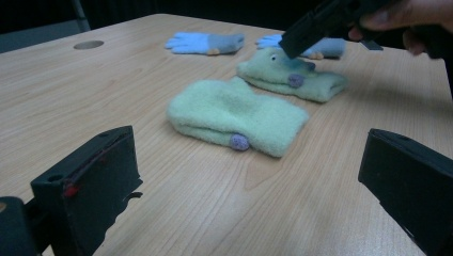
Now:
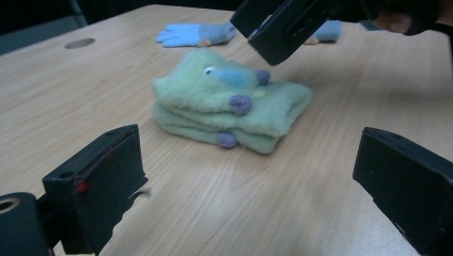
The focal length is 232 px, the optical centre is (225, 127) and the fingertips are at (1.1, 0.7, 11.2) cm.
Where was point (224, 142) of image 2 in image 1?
[238, 144]
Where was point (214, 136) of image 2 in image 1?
[227, 138]
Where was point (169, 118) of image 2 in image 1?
[183, 119]
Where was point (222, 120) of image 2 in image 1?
[237, 122]
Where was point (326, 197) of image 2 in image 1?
[338, 201]
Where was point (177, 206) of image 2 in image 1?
[191, 204]
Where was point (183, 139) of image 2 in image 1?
[195, 140]
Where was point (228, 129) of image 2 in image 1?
[241, 132]
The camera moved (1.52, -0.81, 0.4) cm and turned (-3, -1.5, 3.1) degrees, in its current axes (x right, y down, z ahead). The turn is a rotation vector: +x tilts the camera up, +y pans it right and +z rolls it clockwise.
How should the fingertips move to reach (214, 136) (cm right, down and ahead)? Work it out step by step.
Match in image 1: (227, 138)
Lens distortion: small
Without the rotation = (227, 138) rotated by (3, 1.5, -3.1) degrees = (233, 126)
Parallax in x = 233 - 214 = 19 px
Pixels from centre = 233 - 225 = 8 px
Depth = (focal length · move right - pixels from centre · move ahead) / parallax = (232 · 1.52 - 8 · 0.4) / 19 = (352.64 - 3.2) / 19 = 349.44 / 19 = 18.4 cm
Right of the camera = (x - centre x) · depth / focal length = (214 - 225) · 18.4 / 232 = -0.9 cm
Down from the camera = (y - centre y) · depth / focal length = (136 - 127) · 18.4 / 232 = 0.7 cm
Offset = (right, down, depth) - fingertips = (-0.9, 0.7, 18.4) - (1.1, 0.7, 11.2) = (-2.0, 0.0, 7.2) cm
Between the fingers? no
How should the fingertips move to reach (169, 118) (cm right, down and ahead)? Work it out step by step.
Match in image 1: (183, 119)
Lens distortion: small
Without the rotation = (183, 119) rotated by (3, 1.5, -3.1) degrees = (188, 109)
Parallax in x = 188 - 169 = 19 px
Pixels from centre = 188 - 225 = -37 px
Depth = (focal length · move right - pixels from centre · move ahead) / parallax = (232 · 1.52 - (-37) · 0.4) / 19 = (352.64 - (-14.8)) / 19 = 367.44 / 19 = 19.3 cm
Right of the camera = (x - centre x) · depth / focal length = (169 - 225) · 19.3 / 232 = -4.7 cm
Down from the camera = (y - centre y) · depth / focal length = (118 - 127) · 19.3 / 232 = -0.7 cm
Offset = (right, down, depth) - fingertips = (-4.7, -0.7, 19.3) - (1.1, 0.7, 11.2) = (-5.8, -1.4, 8.1) cm
Between the fingers? no
